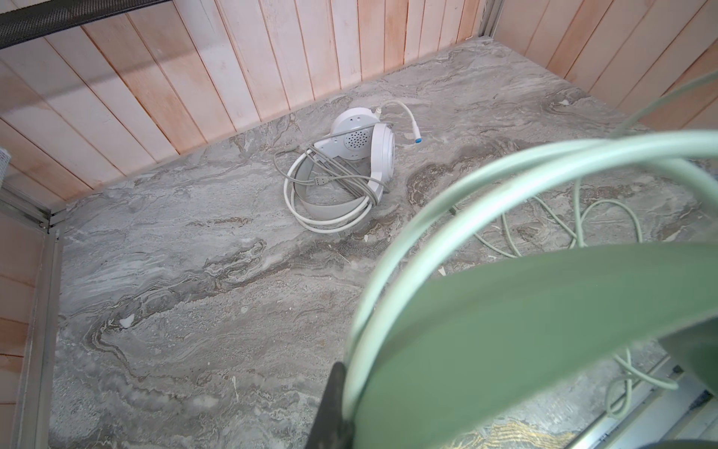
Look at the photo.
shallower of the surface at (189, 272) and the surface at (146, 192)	The surface at (189, 272)
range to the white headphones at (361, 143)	0.480 m
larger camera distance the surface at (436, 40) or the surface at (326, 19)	The surface at (436, 40)
